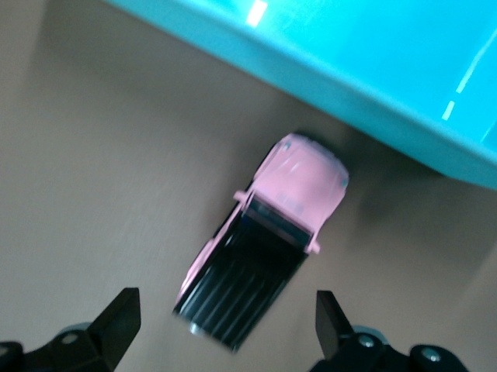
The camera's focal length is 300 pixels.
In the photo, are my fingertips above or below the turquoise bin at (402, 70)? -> below
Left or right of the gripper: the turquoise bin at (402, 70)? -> right
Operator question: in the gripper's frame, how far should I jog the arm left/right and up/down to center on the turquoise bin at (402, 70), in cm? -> 10.9 cm right, then 13.1 cm up
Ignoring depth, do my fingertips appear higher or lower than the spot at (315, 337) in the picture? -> higher
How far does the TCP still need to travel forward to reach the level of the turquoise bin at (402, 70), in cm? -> 4.3 cm
